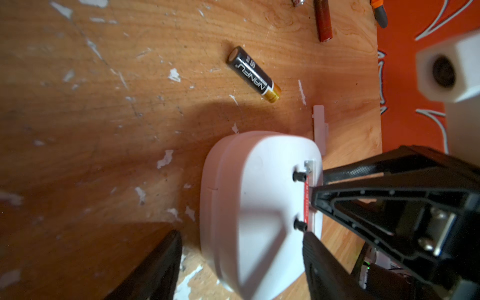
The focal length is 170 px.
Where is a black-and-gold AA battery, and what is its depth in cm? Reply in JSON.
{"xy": [240, 61], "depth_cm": 11.3}
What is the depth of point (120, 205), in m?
0.08
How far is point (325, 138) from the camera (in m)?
0.23
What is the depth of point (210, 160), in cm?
10.4
